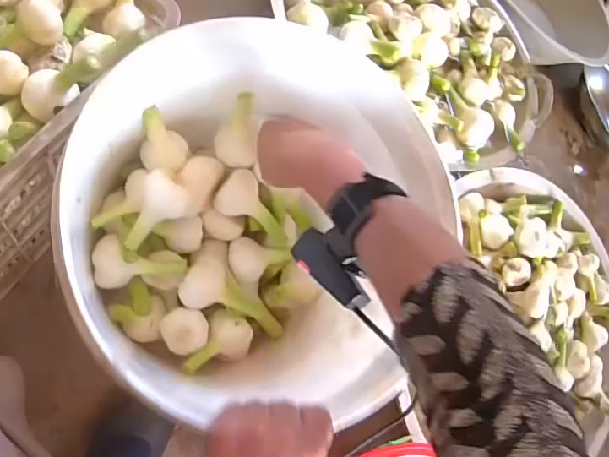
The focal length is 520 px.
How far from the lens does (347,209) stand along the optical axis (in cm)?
36.7

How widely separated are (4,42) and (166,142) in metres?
0.210

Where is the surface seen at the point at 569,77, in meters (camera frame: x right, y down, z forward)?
(0.719, -0.388, 1.201)

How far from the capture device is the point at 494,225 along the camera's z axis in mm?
751

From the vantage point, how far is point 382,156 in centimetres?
49.8

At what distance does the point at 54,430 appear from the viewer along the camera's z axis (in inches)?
24.46

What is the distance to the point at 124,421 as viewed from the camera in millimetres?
610

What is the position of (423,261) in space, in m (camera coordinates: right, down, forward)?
(0.080, 0.021, 0.341)

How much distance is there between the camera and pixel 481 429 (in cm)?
24.1

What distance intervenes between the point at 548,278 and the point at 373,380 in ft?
1.554

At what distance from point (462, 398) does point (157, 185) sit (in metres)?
0.351

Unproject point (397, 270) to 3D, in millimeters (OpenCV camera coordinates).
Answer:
(63, 27, 345)

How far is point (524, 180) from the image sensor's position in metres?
0.820

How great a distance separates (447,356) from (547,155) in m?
1.017

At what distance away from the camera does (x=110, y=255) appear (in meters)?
0.544

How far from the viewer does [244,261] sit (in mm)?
610
